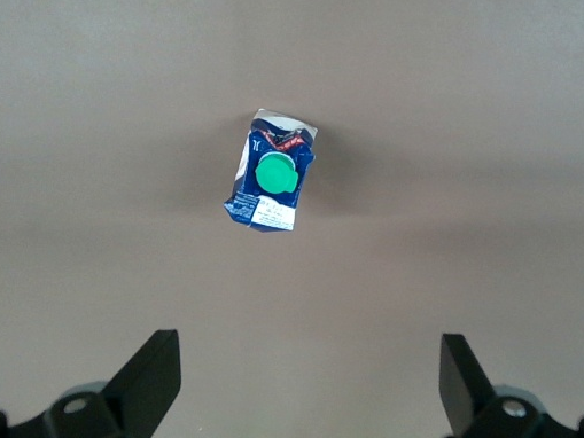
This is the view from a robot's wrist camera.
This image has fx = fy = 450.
(1) What's the fingertip-to-target distance if the target is the green cap, in centimetres? Return JSON.
Solution: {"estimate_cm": 21.5}
